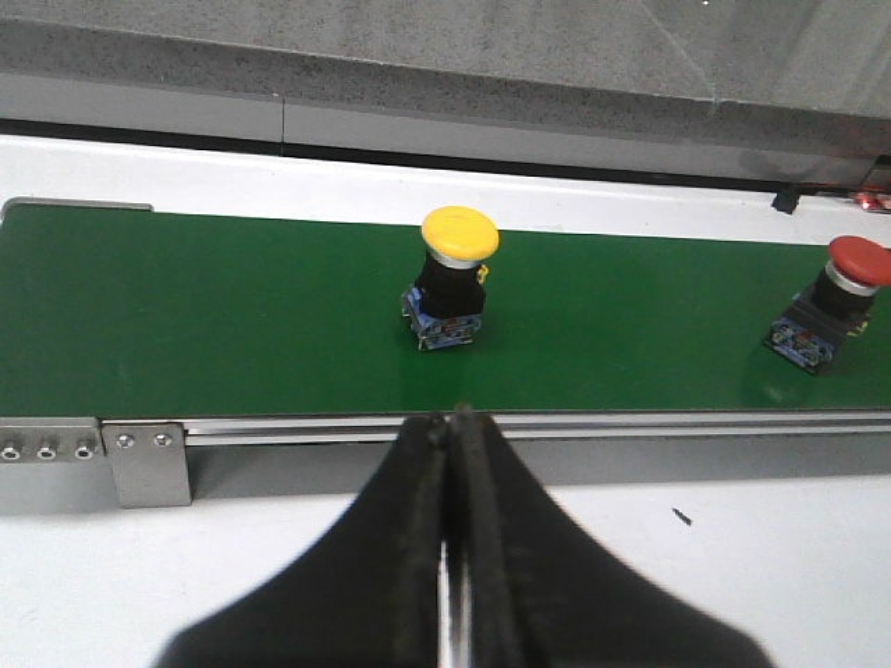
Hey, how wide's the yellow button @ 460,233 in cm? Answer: 3.7 centimeters
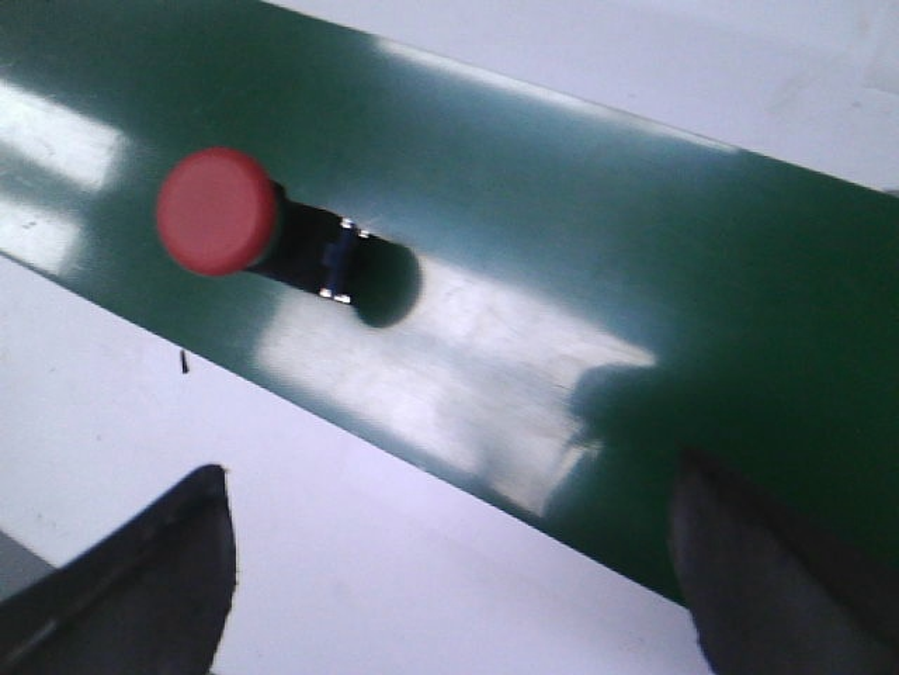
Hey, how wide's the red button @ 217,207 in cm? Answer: 3.3 centimeters
